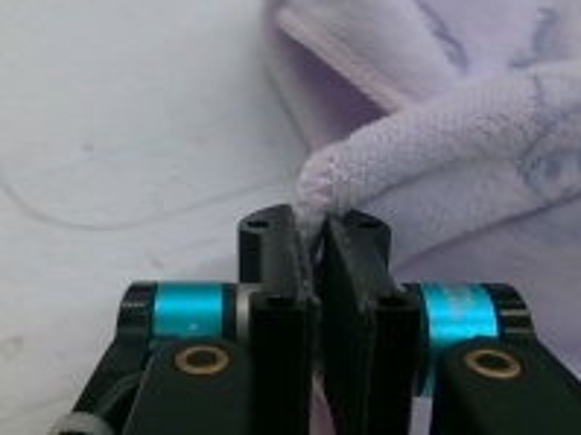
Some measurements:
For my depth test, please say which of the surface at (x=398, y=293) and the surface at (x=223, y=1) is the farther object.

surface at (x=223, y=1)

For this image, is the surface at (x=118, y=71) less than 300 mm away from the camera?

Yes

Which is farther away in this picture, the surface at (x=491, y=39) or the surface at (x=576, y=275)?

surface at (x=491, y=39)

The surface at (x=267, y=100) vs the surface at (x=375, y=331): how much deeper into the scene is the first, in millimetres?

104

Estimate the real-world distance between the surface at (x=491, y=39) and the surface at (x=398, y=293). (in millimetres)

119

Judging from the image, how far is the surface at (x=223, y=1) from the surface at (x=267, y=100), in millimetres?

49

